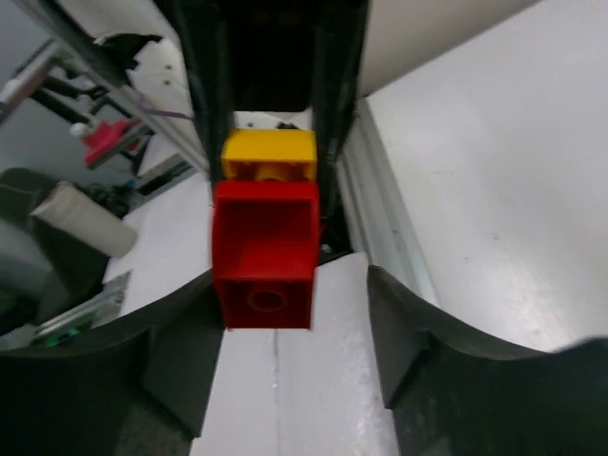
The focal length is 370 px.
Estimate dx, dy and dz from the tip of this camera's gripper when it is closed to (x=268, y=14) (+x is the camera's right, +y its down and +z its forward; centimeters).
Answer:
(-1.4, -11.2, 1.3)

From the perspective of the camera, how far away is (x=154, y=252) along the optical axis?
793 millimetres

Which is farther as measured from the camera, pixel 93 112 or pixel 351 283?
pixel 93 112

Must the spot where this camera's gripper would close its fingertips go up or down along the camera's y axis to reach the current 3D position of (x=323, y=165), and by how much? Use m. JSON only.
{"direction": "up", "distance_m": 0.041}

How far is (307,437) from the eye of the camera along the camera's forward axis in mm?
399

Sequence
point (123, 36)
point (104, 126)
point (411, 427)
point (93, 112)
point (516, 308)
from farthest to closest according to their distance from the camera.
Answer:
point (93, 112)
point (104, 126)
point (123, 36)
point (516, 308)
point (411, 427)

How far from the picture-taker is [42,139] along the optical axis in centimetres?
215.6

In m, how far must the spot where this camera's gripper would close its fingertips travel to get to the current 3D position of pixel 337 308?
0.331

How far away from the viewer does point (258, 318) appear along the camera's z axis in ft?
0.430

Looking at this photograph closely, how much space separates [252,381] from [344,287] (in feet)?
0.557

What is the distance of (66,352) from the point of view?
60 mm

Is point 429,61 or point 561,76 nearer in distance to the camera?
point 561,76

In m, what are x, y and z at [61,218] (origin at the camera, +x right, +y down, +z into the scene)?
(-0.503, -0.015, 0.739)

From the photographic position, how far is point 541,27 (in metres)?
0.568

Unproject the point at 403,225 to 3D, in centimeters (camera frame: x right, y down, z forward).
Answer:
(12.1, 0.0, 49.8)

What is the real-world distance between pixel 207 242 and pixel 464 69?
54.1 cm

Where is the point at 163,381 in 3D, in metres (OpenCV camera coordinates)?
(-0.034, 0.035, 0.084)

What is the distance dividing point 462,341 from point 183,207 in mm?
828

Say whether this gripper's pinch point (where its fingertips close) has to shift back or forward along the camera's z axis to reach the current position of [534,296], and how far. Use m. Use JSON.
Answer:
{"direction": "forward", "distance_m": 0.213}

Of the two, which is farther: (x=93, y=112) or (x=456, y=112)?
(x=93, y=112)

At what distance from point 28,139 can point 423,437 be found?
273.2cm

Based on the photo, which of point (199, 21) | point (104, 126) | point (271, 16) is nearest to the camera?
point (199, 21)

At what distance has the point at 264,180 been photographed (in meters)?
0.131

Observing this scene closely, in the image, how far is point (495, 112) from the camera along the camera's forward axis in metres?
0.520

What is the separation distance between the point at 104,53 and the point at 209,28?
1.240ft

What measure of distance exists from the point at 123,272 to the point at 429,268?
26.62 inches

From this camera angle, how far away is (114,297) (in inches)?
29.02
